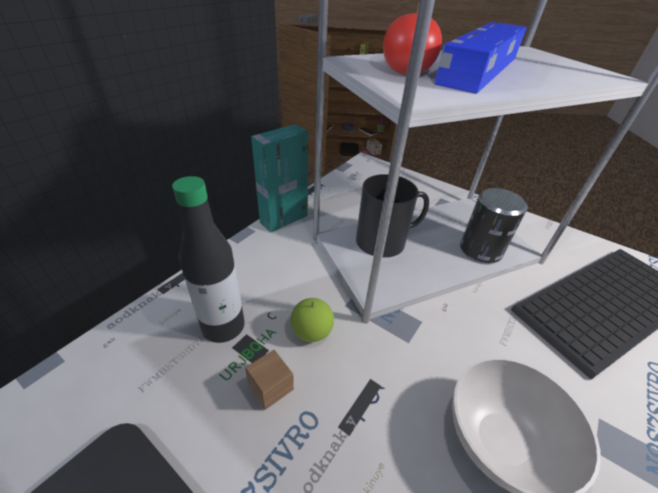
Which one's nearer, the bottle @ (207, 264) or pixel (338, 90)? The bottle @ (207, 264)
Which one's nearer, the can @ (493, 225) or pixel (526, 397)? Pixel (526, 397)
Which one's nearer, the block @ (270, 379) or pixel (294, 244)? The block @ (270, 379)
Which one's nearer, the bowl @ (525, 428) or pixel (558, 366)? The bowl @ (525, 428)
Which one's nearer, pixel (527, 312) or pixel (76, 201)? Pixel (527, 312)
